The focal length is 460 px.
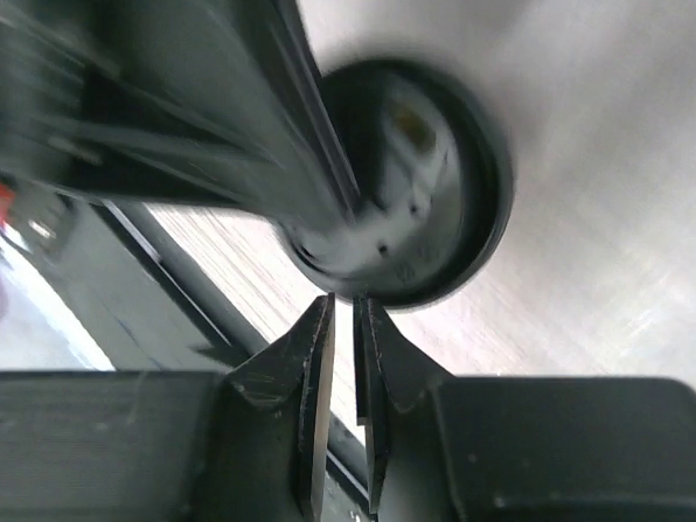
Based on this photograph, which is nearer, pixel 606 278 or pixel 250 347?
pixel 606 278

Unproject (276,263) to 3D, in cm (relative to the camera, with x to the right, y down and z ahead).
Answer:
(-4.6, 0.1, 29.6)

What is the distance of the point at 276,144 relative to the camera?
0.108 metres

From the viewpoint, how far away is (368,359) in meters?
0.094

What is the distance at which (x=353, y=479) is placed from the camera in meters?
0.324

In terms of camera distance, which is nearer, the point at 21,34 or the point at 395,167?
the point at 21,34

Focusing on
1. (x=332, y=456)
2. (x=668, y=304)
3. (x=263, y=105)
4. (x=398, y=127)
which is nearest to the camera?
(x=263, y=105)

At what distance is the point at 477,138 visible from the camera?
136 millimetres

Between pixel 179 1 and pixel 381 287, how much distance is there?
10.0 cm

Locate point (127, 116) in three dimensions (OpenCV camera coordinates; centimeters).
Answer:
(-4.7, -3.1, 9.7)

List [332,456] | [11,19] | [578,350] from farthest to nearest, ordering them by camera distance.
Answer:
[332,456], [578,350], [11,19]

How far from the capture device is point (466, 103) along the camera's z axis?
13.6 cm

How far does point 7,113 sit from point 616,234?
0.222 metres

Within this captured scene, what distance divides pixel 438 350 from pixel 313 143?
7.15 inches

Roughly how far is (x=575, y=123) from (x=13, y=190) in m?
0.437

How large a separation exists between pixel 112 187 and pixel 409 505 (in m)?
0.098

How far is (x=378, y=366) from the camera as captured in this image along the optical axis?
0.293 ft

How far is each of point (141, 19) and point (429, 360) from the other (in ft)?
0.273

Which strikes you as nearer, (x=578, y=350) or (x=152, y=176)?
(x=152, y=176)

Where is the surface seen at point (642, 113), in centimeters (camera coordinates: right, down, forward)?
(12.5, -6.3, 19.0)

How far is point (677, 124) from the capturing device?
0.186 metres

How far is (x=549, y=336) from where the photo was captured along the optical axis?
23.1 centimetres

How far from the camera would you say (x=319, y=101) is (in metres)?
0.109
